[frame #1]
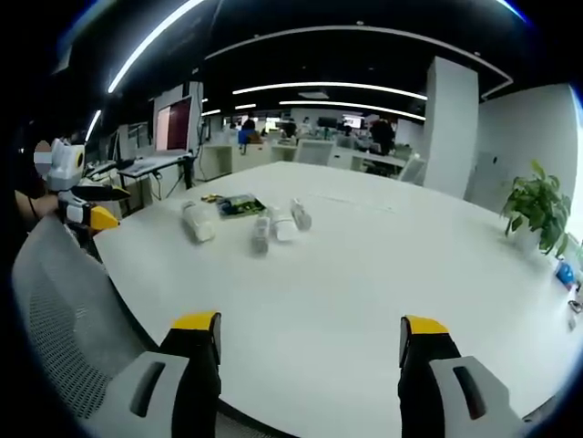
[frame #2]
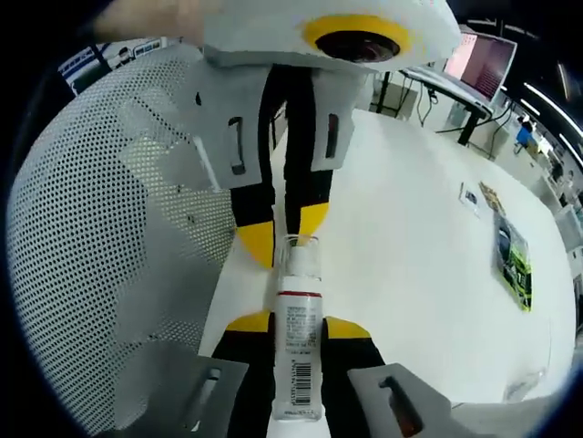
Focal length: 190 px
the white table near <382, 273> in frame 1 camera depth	0.29 meters
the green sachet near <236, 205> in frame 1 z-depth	0.51 meters
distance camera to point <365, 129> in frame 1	4.65 meters
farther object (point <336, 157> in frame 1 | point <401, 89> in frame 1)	Point <401, 89> in frame 1
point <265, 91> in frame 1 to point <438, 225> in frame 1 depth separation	4.14 meters
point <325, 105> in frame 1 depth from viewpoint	4.82 meters
